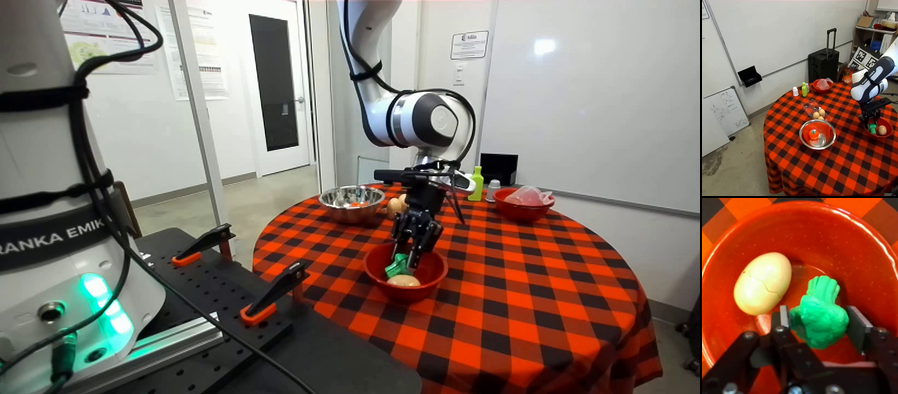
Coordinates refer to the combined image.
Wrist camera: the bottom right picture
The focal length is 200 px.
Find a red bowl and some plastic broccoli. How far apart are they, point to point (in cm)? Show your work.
Red bowl: at (807, 222), depth ≈ 15.8 cm
Plastic broccoli: at (823, 320), depth ≈ 14.5 cm
Offset in the image plane ≈ 7.7 cm
Depth offset = 15.8 − 14.5 = 1.3 cm
Distance = √(offset in the image plane² + depth offset²) = √(7.7² + 1.3²) = 7.8 cm
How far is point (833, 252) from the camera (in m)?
0.173
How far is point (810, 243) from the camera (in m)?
0.176
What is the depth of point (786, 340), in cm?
11.5
